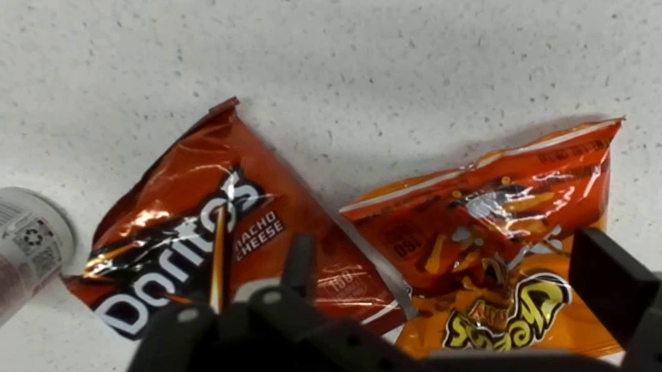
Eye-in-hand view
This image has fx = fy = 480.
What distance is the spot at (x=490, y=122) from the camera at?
0.211 metres
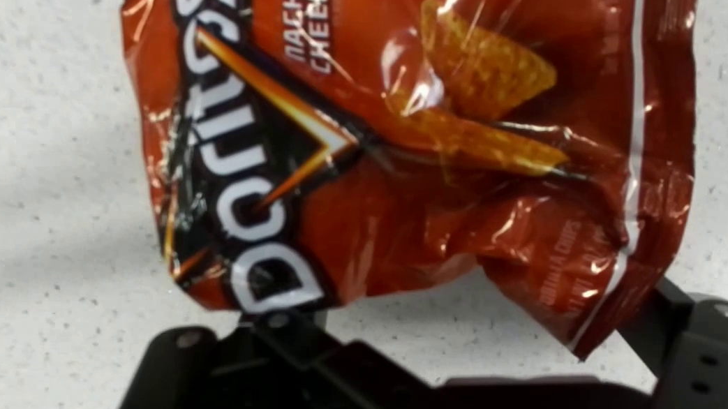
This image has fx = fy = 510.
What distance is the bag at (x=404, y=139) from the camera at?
0.108 metres
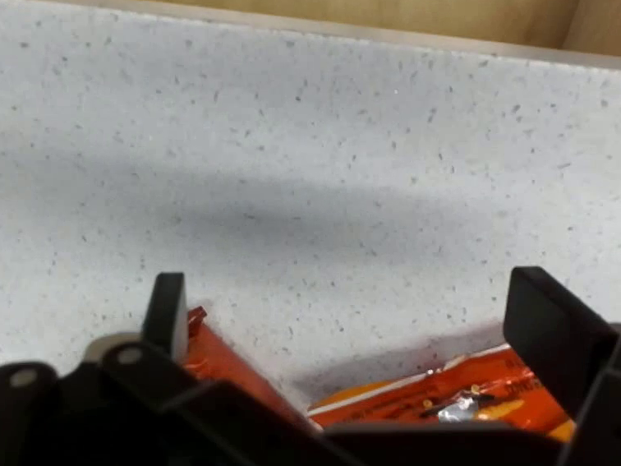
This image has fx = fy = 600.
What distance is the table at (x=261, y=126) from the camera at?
0.239 metres
